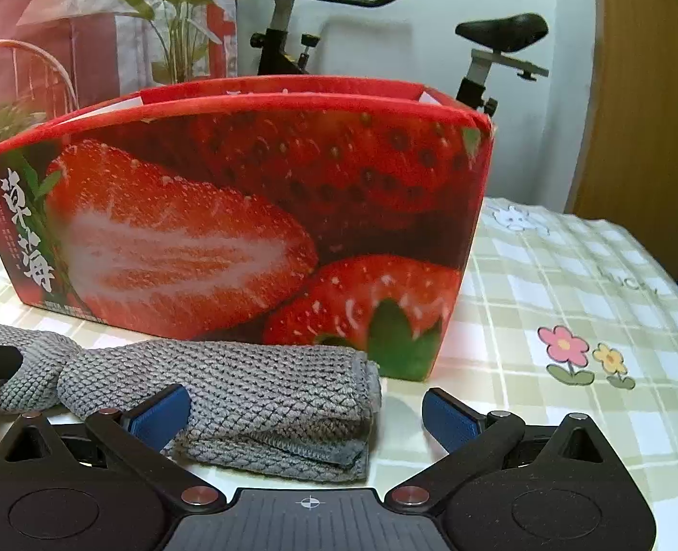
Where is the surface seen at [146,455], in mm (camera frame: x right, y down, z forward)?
(-40, 38, 60)

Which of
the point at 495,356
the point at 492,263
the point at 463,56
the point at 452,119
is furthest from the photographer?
the point at 463,56

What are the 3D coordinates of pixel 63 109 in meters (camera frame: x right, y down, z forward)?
(-0.508, -0.336, 0.474)

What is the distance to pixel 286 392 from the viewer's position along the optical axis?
127mm

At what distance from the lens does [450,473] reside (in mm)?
61

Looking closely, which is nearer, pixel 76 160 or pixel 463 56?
pixel 76 160

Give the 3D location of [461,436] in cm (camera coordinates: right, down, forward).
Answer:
(3.9, 4.9, 10.0)

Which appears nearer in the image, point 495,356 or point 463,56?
point 495,356

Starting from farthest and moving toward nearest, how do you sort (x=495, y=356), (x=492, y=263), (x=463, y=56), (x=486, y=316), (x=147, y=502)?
(x=463, y=56) > (x=492, y=263) > (x=486, y=316) > (x=495, y=356) > (x=147, y=502)

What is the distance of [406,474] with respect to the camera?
132 millimetres

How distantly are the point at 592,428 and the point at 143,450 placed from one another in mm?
110

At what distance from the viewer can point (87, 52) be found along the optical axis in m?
0.468

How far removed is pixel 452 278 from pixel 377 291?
0.104 ft

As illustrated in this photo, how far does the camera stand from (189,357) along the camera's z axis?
0.141 m

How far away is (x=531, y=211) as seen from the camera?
416 mm

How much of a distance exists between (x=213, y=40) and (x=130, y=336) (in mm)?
906

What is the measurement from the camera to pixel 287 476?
0.404 feet

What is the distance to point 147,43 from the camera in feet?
1.951

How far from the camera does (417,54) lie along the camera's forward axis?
3.390 feet

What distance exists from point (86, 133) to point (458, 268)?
6.72 inches

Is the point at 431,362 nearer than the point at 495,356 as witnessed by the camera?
Yes

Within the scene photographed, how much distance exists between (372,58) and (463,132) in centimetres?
122.4

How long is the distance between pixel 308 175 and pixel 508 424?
0.334 ft
